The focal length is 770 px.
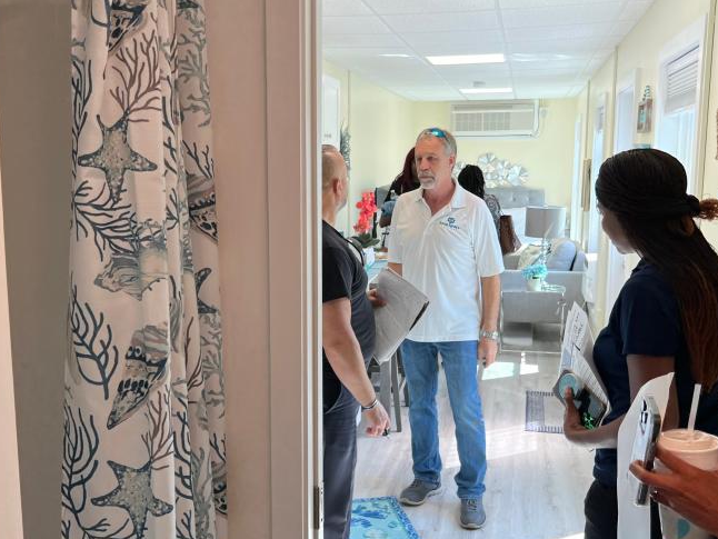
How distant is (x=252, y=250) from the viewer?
4.43 ft

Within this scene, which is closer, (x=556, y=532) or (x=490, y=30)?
(x=556, y=532)

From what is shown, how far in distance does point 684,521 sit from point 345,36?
520 cm

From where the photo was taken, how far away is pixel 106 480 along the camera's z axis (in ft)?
3.55

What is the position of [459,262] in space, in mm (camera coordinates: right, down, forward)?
(442, -28, 3389)

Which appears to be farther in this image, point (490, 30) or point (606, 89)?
point (606, 89)

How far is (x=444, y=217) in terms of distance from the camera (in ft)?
11.1

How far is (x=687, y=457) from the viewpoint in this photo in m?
1.00

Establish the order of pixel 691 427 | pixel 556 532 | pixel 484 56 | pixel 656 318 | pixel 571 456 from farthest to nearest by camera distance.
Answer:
pixel 484 56
pixel 571 456
pixel 556 532
pixel 656 318
pixel 691 427

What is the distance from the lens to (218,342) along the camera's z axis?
134 cm

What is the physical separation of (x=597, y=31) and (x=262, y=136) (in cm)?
497

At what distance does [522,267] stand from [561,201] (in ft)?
17.9

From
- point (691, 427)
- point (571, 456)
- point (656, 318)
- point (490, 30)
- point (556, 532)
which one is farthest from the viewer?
point (490, 30)

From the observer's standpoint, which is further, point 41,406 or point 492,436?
point 492,436

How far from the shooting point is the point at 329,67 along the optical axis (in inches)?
292

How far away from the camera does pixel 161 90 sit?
1130 mm

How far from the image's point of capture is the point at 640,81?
515 centimetres

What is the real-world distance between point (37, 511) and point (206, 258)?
0.55 m

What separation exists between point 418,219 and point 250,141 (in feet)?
7.14

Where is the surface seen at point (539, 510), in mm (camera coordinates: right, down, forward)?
(814, 1088, 3449)

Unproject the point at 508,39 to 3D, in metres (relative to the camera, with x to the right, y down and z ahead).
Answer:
(1.13, -1.75, 5.91)

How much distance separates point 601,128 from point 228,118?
6660 mm

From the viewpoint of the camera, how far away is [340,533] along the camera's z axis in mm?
2503
